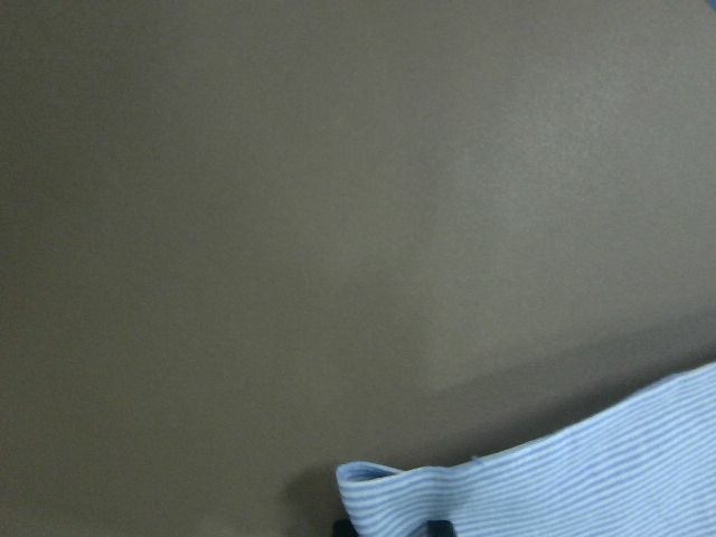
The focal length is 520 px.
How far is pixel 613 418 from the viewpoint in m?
0.166

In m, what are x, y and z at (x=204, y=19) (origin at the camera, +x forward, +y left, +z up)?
(0.146, 0.043, 0.071)

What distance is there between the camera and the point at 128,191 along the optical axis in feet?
0.469

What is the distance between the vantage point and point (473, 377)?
16.9cm

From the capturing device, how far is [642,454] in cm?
16.9

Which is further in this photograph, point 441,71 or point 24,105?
point 441,71

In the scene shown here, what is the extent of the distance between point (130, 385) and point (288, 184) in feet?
0.234

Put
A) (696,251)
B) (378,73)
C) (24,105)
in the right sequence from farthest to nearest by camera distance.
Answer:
(696,251), (378,73), (24,105)

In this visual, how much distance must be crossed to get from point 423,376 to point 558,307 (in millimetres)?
53

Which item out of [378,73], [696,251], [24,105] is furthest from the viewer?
[696,251]

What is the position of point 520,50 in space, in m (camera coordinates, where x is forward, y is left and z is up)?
(0.171, -0.053, 0.072)

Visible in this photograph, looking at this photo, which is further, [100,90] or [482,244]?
[482,244]

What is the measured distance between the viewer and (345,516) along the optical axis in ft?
0.523

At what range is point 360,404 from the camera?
15.9 cm

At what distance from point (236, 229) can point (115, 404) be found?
0.058 meters

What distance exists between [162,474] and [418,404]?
78mm

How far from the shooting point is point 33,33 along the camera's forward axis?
136 millimetres

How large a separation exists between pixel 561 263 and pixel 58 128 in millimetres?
156

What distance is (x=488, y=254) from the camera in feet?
0.548

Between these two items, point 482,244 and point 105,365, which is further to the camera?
point 482,244

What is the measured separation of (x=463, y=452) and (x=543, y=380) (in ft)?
0.119

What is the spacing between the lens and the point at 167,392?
145 millimetres

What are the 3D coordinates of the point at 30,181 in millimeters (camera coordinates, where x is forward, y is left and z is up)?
(136, 86, 24)
